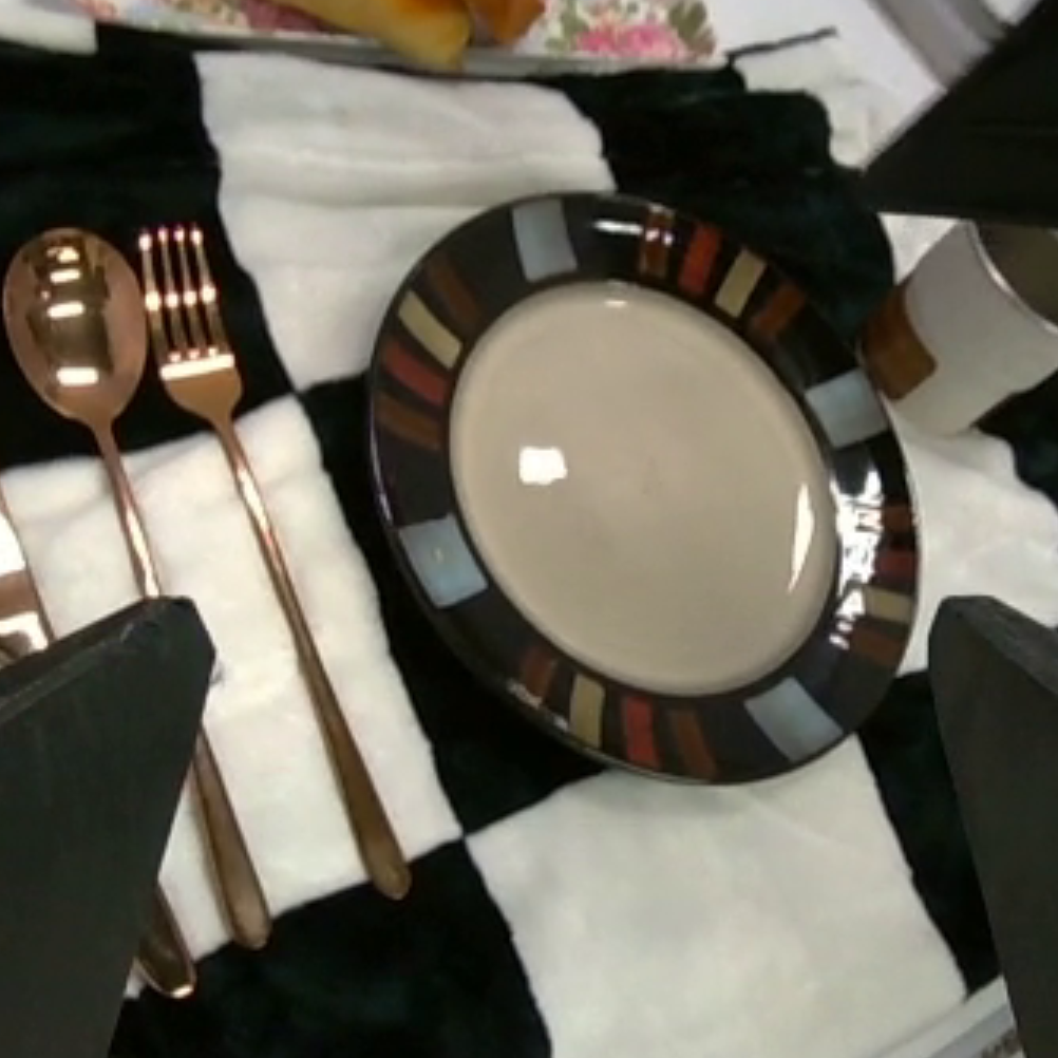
Question: How wide should I open the fingers to get around the plate near (x=641, y=460)? Round it. Tell me briefly.
Answer: Around 22 centimetres across.

Question: Depth estimate for the cutlery near (x=182, y=302), please. Round it. Tell me briefly.
Answer: Roughly 38 centimetres.

Question: What is the direct line distance between the plate near (x=641, y=460) and the cutlery near (x=182, y=302)? Round it. Tell me briefly.
Answer: Around 16 centimetres, point to point.

Question: So how far away from us is the plate near (x=641, y=460) in this picture? Round it. Tell me briefly.
Answer: 45 centimetres, roughly.

